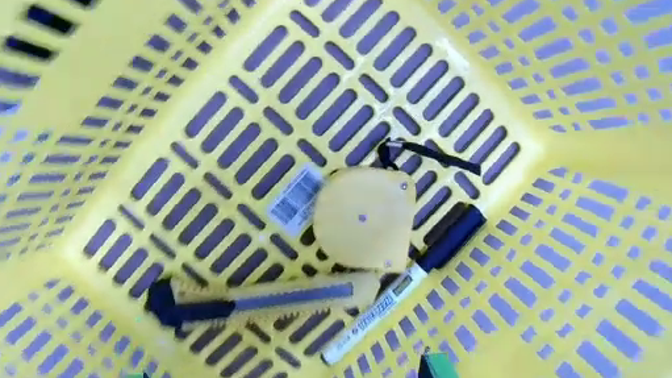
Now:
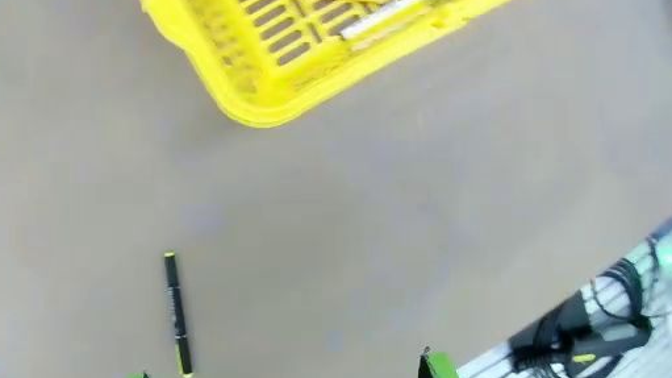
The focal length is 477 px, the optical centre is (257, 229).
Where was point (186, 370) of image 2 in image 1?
out of view
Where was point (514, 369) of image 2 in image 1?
out of view
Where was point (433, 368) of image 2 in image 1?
on the gripper
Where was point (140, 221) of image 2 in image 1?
out of view
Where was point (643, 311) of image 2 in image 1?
out of view
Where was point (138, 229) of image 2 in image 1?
out of view
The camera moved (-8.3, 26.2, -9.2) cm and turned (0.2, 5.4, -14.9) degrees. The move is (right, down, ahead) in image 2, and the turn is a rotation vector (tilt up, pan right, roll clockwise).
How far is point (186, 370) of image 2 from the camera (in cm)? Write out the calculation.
Same point in image 1: out of view, so can't triangulate
Estimated depth ≈ 47.3 cm
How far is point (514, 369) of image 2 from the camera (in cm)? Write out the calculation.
Same point in image 1: out of view, so can't triangulate
Estimated depth ≈ 59.6 cm
